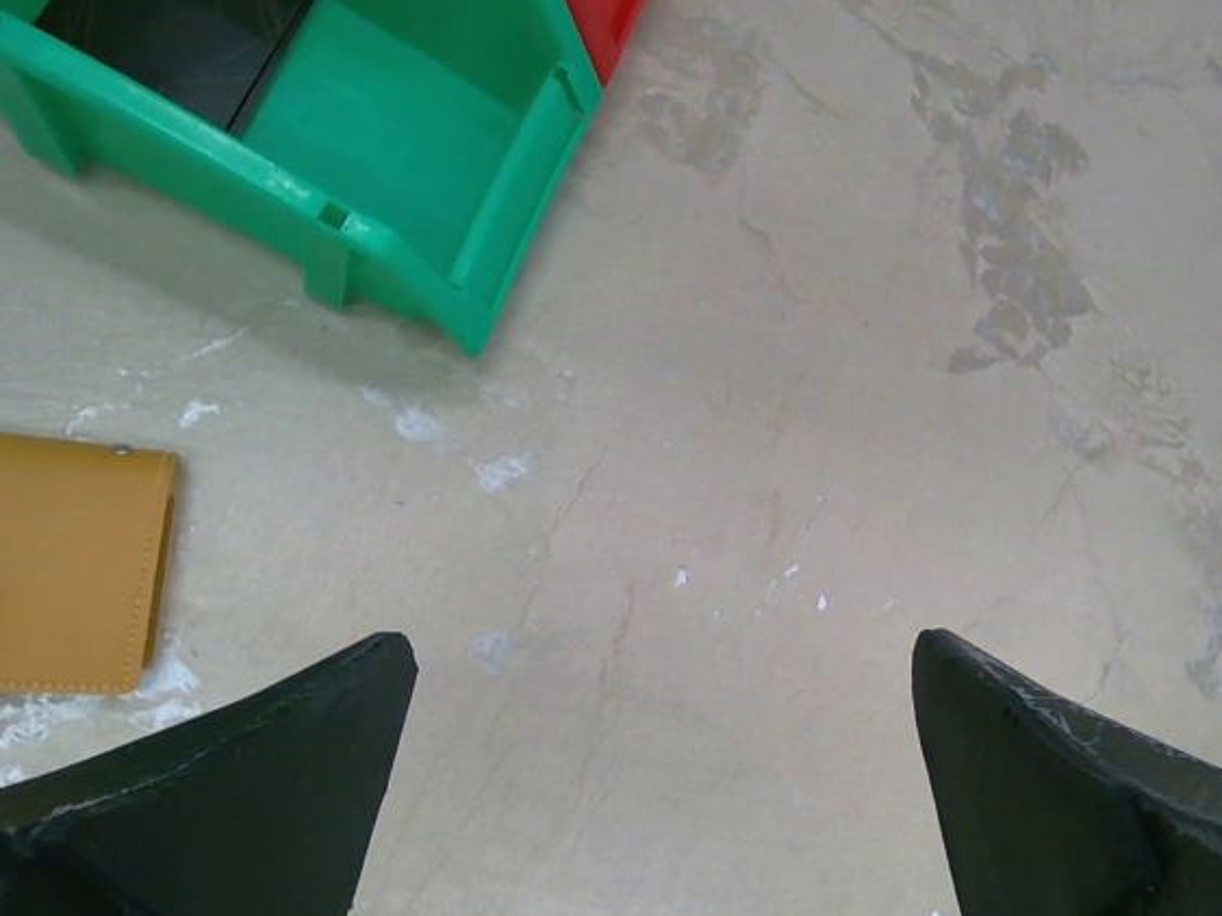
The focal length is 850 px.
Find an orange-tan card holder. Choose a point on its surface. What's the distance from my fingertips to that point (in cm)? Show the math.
Where the fingertips would meet: at (658, 651), depth ~ 14.8 cm
Orange-tan card holder: at (77, 565), depth ~ 25.8 cm
Ahead = object depth - fingertip depth = 25.8 - 14.8 = 11.0 cm
Right of the fingertips ~ -18.6 cm
Down from the fingertips ~ -0.7 cm
Distance = sqrt(ahead**2 + right**2 + down**2) = sqrt(11.0**2 + (-18.6)**2 + (-0.7)**2) = 21.6 cm
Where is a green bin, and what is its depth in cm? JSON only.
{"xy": [393, 155], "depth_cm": 32.2}
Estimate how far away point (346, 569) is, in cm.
30.8
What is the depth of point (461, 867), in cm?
31.7
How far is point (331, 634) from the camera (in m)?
0.30
